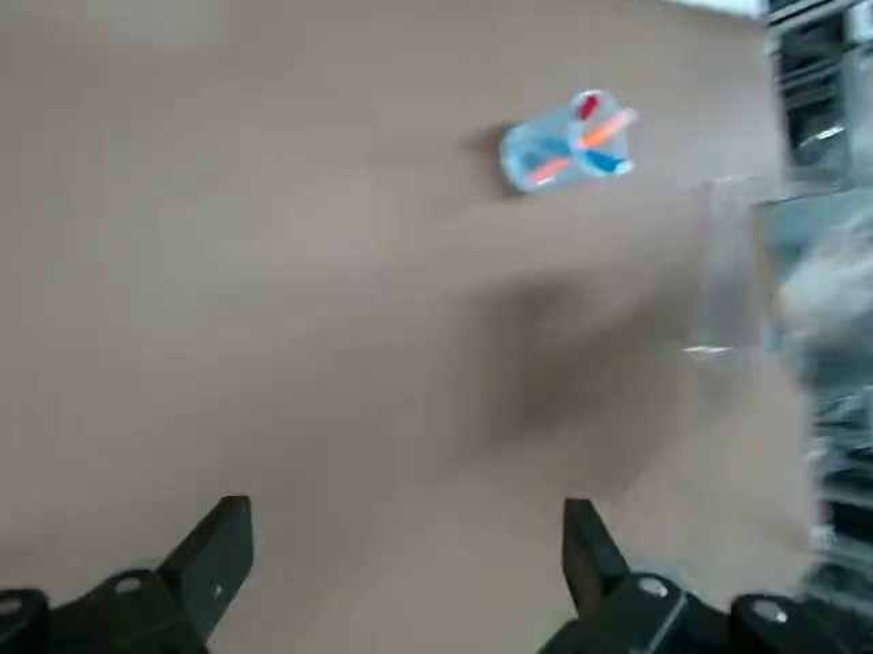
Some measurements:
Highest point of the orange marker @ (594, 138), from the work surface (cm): 10
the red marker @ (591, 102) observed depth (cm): 52
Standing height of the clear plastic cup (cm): 11
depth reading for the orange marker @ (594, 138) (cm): 55
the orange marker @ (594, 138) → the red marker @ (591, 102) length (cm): 4
